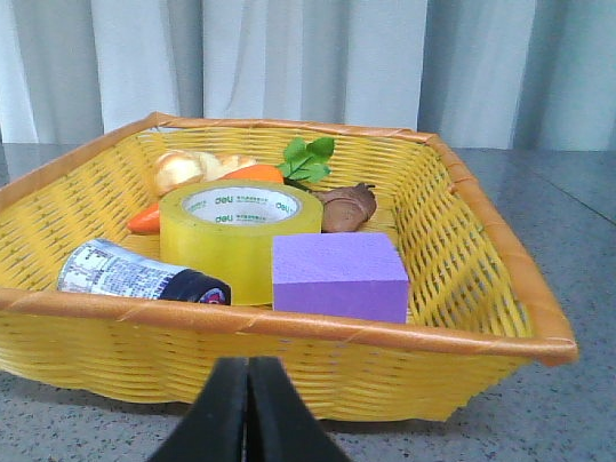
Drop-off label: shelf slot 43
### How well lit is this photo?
Bright and fairly even

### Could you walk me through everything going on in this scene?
A yellow woven-look basket with an orange-brown rim sits on a speckled grey surface, with pale curtain-like folds behind it. Inside are a purple block, a roll of yellow tape, a battery-like cylinder, and several items that look like toy or real produce, some orange, some pale and one brown, with green leaves. A dark gripper tip pokes in from the bottom edge.

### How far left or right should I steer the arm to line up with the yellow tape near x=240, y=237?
0.8 cm to the left

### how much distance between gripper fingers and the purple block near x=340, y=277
approx. 14.9 cm

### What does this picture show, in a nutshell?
It shows a yellow basket holding a mix of small objects on a speckled grey surface, with a dark gripper in the foreground.

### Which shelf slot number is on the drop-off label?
Slot 43

